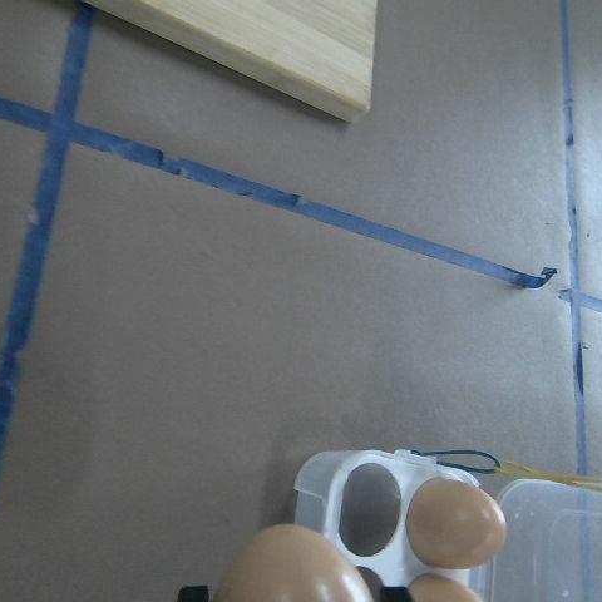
How far into the scene is the egg at pixel (455,521), counting from the camera? Report lengths in cm. Reply in plain English. Answer: From the viewpoint of this photo, the egg at pixel (455,521) is 28.2 cm away.
How wide does the hand have to open to take the egg at pixel (455,521)? Report lengths in cm. Reply in plain English. Answer: To grasp the egg at pixel (455,521), the gripper must open about 4.6 cm.
